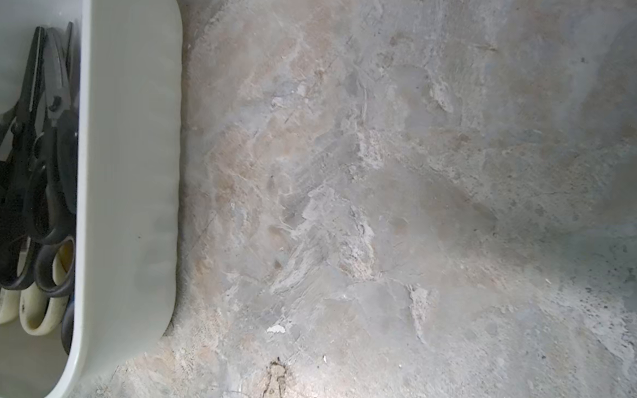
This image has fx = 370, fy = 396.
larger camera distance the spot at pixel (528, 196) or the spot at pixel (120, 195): The spot at pixel (120, 195)
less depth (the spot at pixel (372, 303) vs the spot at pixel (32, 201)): The spot at pixel (372, 303)
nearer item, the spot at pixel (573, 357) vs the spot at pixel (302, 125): The spot at pixel (573, 357)
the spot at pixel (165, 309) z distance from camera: 22.1 cm
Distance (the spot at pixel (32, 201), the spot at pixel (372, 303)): 20.6 cm
